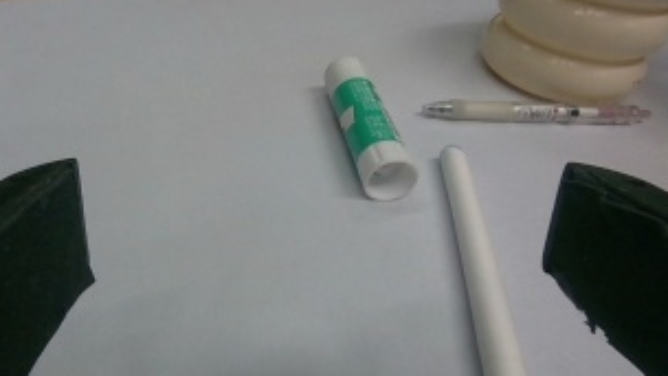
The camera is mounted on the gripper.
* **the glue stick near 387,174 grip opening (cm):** 2.3
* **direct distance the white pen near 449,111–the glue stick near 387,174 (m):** 0.086
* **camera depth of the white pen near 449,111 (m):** 0.277
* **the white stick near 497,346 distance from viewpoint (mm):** 160
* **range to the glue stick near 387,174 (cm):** 21.8
